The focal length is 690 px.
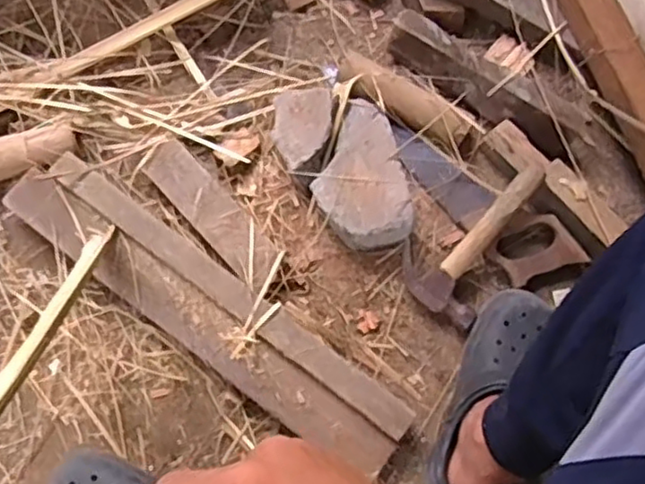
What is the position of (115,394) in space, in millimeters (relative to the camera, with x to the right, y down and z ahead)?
(-254, 187, 843)

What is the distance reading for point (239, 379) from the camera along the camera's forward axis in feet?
2.64

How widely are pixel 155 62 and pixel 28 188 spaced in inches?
9.59

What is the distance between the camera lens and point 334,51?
0.97 meters

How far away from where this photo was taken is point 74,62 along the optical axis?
91.9 centimetres

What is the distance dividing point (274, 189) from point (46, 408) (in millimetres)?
393

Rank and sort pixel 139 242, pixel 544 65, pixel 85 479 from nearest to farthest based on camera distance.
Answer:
pixel 85 479, pixel 139 242, pixel 544 65

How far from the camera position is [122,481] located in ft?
2.48

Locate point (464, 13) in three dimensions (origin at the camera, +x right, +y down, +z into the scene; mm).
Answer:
(191, -308, 936)

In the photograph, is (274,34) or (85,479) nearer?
(85,479)

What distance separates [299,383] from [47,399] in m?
0.32

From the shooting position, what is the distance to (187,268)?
2.703ft

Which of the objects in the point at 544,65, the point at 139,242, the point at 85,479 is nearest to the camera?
the point at 85,479

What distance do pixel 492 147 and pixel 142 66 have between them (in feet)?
1.59

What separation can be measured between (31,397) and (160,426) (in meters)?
0.17

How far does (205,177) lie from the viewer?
2.857ft

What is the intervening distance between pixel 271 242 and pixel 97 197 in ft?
0.72

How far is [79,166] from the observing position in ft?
2.76

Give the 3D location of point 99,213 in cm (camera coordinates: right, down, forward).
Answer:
(-27.4, -3.5, 84.5)

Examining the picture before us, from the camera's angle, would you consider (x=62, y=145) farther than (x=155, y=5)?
No

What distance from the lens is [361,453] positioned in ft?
2.56

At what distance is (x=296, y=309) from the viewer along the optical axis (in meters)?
0.85

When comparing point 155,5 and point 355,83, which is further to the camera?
point 155,5
